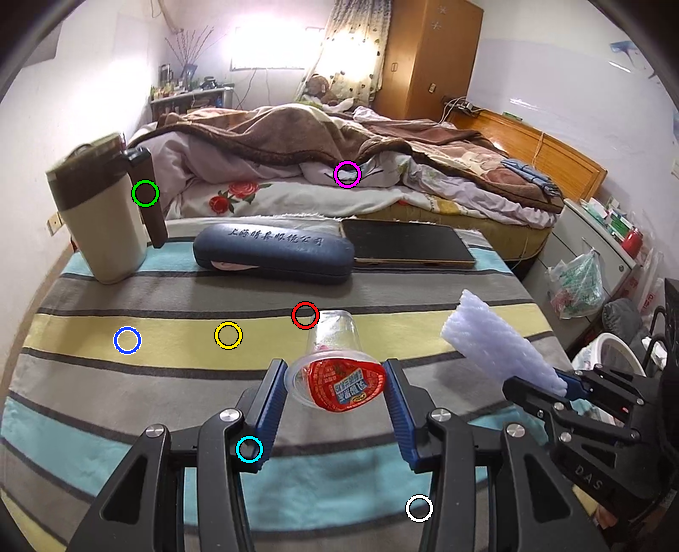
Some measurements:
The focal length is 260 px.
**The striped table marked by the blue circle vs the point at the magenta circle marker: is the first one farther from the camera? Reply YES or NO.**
NO

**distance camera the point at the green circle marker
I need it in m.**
0.155

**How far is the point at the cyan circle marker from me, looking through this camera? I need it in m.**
0.064

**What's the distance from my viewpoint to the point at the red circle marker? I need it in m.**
0.198

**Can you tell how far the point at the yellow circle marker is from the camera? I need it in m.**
0.175

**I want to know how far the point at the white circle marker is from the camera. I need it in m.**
0.108

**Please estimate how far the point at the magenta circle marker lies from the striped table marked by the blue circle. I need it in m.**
0.649

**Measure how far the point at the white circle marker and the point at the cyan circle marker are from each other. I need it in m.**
0.114

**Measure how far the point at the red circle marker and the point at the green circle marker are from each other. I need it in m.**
0.168

